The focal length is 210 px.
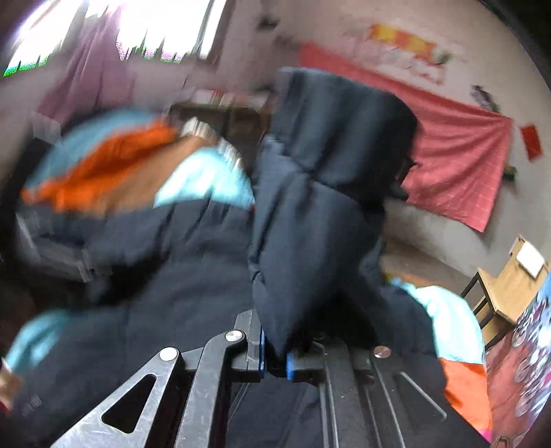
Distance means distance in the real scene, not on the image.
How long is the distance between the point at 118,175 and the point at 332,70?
1569mm

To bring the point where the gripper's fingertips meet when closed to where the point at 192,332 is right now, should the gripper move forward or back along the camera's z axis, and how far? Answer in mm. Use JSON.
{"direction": "forward", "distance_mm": 123}

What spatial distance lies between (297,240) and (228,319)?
236 mm

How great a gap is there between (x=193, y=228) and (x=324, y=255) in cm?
30.3

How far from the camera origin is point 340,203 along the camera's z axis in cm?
6.0

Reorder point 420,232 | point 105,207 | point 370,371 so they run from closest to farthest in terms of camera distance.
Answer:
1. point 370,371
2. point 105,207
3. point 420,232

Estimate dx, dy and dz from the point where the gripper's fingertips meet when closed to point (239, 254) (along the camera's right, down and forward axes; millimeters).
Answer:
(-53, -14, 203)

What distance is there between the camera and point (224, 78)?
98.3 centimetres

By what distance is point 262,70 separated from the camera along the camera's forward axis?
121.6 centimetres

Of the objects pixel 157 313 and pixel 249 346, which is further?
pixel 157 313

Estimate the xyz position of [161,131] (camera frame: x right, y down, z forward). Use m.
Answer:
(-0.394, -0.387, 0.607)

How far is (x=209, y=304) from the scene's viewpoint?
0.287 metres

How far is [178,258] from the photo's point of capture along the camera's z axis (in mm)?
317

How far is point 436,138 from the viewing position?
3.555ft

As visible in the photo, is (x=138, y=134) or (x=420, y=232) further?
(x=420, y=232)

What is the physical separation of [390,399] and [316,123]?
9.0 cm

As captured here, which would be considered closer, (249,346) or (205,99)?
(249,346)

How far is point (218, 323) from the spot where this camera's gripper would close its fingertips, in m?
0.169

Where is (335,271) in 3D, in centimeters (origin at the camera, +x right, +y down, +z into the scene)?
(2.0, 1.0, 6.6)

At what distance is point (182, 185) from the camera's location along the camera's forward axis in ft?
1.383

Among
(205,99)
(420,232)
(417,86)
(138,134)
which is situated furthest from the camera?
(420,232)

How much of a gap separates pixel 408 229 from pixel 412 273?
434mm

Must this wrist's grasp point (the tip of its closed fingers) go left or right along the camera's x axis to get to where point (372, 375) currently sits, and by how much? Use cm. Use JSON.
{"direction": "right", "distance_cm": 3.4}

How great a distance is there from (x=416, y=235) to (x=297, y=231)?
186.8 cm

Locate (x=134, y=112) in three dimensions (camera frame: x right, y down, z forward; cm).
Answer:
(-52.4, -48.6, 57.2)

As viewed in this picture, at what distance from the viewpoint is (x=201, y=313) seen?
0.275 meters

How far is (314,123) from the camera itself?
0.196ft
